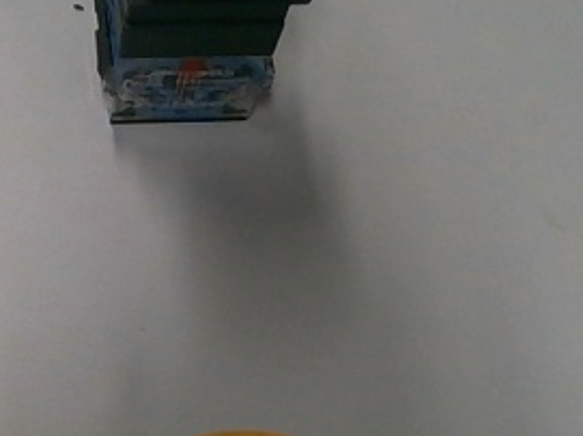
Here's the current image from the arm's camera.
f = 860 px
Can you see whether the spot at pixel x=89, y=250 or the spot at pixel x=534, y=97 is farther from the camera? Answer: the spot at pixel x=534, y=97
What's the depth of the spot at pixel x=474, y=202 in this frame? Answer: around 8.0 inches
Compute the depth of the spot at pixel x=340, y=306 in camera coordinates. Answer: around 7.2 inches
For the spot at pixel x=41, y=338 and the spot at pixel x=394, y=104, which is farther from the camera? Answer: the spot at pixel x=394, y=104
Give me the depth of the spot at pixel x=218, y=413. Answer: around 6.6 inches
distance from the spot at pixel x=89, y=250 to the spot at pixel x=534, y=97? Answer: around 4.5 inches
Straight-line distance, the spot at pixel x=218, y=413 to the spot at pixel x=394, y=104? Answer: around 3.4 inches
